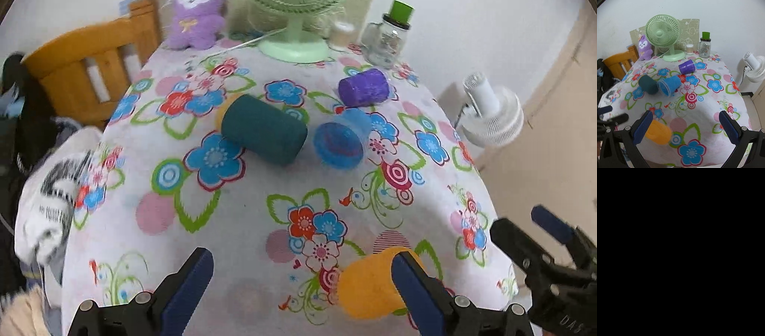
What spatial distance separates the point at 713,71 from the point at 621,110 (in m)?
0.533

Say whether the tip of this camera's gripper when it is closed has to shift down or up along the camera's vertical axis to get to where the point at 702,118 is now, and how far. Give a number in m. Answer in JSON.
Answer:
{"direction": "down", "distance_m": 0.074}

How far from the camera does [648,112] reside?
0.326 ft

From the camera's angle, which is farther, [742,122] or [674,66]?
[674,66]

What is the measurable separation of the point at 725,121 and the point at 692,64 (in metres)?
0.331

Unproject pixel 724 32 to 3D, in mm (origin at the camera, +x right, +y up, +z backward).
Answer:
(348, 435, -480)

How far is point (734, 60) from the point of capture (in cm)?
65.0

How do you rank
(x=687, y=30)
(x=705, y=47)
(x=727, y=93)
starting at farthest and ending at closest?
1. (x=687, y=30)
2. (x=705, y=47)
3. (x=727, y=93)

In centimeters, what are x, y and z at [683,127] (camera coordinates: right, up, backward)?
(0.5, -14.2, -23.4)

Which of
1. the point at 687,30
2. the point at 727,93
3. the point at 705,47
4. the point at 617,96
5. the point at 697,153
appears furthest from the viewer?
the point at 687,30

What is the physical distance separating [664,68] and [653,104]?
0.246 metres

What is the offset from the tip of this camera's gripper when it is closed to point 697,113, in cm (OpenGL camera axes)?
(5.1, -6.2, -13.6)

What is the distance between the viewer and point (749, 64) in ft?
1.597

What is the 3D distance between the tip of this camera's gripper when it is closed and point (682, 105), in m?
0.171

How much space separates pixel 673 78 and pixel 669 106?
0.111 metres

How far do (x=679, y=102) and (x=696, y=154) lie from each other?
0.657 ft

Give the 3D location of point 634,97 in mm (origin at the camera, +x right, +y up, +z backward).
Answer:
(-231, -64, -341)

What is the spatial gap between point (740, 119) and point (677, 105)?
10.12 inches

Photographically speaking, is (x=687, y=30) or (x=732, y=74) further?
(x=732, y=74)

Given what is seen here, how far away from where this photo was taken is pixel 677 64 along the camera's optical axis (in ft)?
1.641

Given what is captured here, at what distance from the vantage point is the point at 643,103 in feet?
1.034

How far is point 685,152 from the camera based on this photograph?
0.569 feet

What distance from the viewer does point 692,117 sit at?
0.843 feet

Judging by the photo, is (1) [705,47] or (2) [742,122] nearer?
(2) [742,122]

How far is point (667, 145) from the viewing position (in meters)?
0.192

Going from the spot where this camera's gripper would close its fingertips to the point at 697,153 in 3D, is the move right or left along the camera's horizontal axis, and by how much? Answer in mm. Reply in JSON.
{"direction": "right", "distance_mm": 38}

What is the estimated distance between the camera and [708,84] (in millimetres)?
358
